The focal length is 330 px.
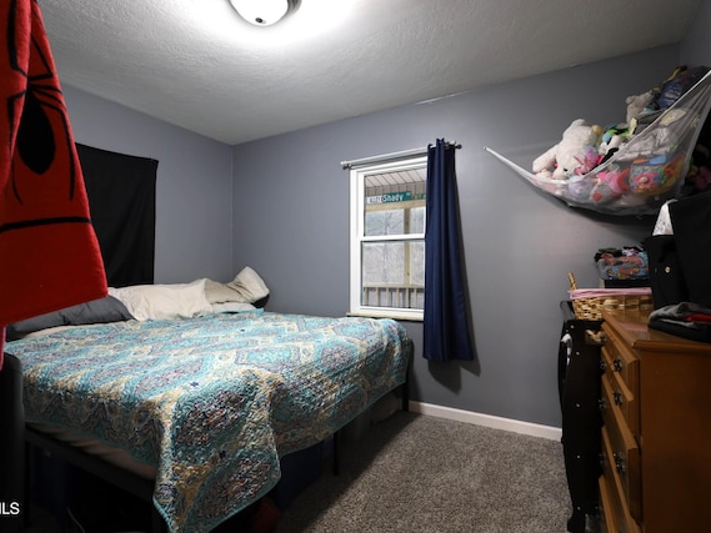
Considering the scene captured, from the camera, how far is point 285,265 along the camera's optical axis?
3.34 meters

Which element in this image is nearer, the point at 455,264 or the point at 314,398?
the point at 314,398

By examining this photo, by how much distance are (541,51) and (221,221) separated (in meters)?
3.11

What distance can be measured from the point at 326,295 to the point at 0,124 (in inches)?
109

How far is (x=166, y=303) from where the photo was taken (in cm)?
264

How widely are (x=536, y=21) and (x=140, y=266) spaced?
3302mm

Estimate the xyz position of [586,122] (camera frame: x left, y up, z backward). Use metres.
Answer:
(-1.47, 0.91, -2.13)

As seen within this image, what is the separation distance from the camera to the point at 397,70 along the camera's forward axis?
2.25 metres

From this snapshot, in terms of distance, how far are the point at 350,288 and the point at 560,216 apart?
169 cm

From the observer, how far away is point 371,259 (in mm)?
3073

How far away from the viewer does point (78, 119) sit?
8.13 ft

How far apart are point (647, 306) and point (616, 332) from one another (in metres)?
0.50

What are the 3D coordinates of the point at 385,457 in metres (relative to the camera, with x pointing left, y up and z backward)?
(-0.18, -1.13, -1.98)

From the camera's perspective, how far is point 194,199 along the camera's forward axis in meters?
3.32

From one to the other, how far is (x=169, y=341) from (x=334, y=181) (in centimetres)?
191

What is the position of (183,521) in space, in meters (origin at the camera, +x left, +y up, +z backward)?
(0.50, -0.73, -0.96)

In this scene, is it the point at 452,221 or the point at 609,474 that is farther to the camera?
the point at 452,221

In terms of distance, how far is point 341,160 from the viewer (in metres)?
3.04

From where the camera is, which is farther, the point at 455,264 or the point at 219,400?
the point at 455,264

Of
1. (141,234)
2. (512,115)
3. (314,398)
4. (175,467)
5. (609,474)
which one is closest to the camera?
(175,467)

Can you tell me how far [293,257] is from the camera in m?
3.30

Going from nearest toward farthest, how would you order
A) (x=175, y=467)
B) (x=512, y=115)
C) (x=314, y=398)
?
(x=175, y=467) → (x=314, y=398) → (x=512, y=115)

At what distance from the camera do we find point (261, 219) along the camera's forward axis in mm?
3486
